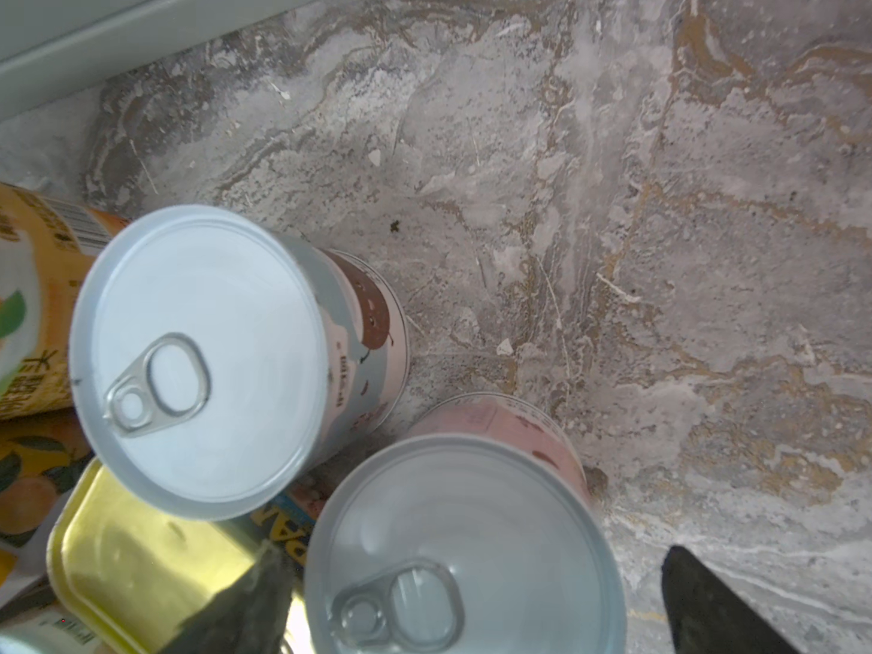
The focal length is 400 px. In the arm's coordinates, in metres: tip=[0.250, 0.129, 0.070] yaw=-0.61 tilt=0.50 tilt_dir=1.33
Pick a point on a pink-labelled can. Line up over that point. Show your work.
Pink-labelled can: pixel (463, 572)
Going straight down, the gripper lands at: (470, 567)
Offset right in the picture ~ -0.002 m
Offset up in the picture ~ -0.001 m
Picture right, in the arm's axes = (cos(yaw), sin(yaw)) = (cos(-0.61), sin(-0.61)) = (0.820, -0.573)
Picture up, in the arm's axes = (-sin(yaw), cos(yaw)) = (0.573, 0.820)
Move = offset right * picture right + offset up * picture up = -0.002 * (0.820, -0.573) + (-0.001) * (0.573, 0.820) = (-0.002, 0.000) m
Goal = tip + move = (0.250, 0.129) + (-0.002, 0.000) = (0.248, 0.129) m
Distance to move = sqrt((-0.002)**2 + 0.000**2) = 0.002 m
Lined up before the move (within 0.02 m)? 0.002 < 0.02, so yes
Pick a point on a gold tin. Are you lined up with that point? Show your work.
Gold tin: pixel (133, 548)
Going straight down, the gripper lands at: (470, 567)
Offset right in the picture ~ -0.108 m
Offset up in the picture ~ -0.010 m (as if seen from straight overhead; perspective puts the point's pixel above the landing spot)
Picture right, in the arm's axes = (cos(yaw), sin(yaw)) = (cos(-0.61), sin(-0.61)) = (0.820, -0.573)
Picture up, in the arm's axes = (-sin(yaw), cos(yaw)) = (0.573, 0.820)
Move = offset right * picture right + offset up * picture up = -0.108 * (0.820, -0.573) + (-0.010) * (0.573, 0.820) = (-0.094, 0.054) m
Goal = tip + move = (0.250, 0.129) + (-0.094, 0.054) = (0.156, 0.183) m
Distance to move = sqrt((-0.094)**2 + 0.054**2) = 0.108 m
Lined up (within 0.02 m)? 0.108 >= 0.02, so no
